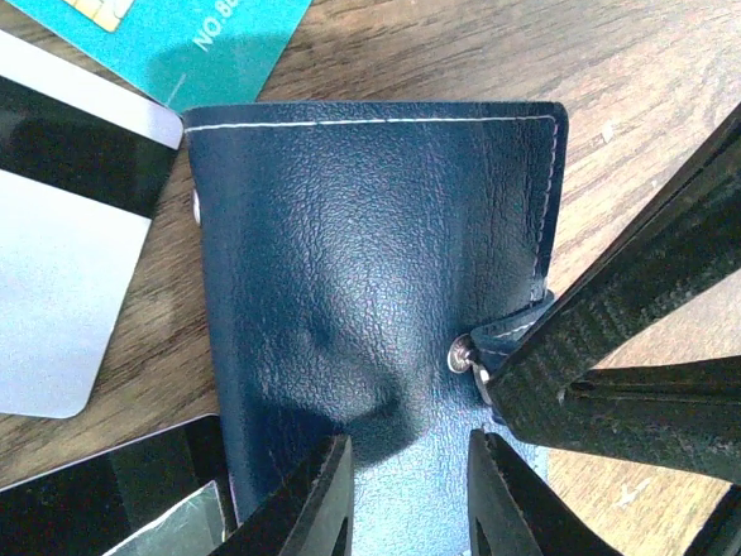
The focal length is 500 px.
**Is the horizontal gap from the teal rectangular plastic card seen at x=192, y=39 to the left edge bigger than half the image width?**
no

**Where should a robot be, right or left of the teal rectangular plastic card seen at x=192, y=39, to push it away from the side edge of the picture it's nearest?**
left

